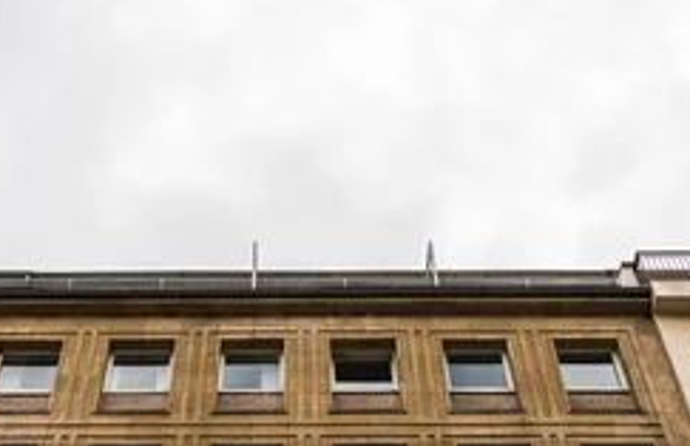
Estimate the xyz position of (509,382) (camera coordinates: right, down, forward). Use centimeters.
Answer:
(356, 345, 2267)

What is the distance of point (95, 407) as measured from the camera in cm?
2195

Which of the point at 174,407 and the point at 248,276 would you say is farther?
the point at 248,276

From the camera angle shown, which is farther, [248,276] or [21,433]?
[248,276]

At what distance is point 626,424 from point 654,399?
41.5 inches

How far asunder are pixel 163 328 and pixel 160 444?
12.1ft

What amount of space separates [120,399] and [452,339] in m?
7.26

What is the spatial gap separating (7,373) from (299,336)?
6.32 metres

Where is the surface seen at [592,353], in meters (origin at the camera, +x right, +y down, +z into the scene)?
(5.53, 2.94, 23.44)

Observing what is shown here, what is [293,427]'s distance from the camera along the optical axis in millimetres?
21183

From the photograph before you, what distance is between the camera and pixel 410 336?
77.0ft

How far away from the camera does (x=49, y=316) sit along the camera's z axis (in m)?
24.3

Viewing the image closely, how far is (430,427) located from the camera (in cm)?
2110

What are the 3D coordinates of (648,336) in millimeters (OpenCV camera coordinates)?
(6794, 2554, 23365)

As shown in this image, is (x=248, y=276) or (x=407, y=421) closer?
(x=407, y=421)

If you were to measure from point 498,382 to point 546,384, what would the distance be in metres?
1.14

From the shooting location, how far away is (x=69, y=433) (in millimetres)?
21162

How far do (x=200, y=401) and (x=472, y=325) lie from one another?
632 cm

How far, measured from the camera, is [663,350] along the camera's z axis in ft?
75.1

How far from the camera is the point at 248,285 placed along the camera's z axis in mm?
25517

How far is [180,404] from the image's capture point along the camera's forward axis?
21907mm
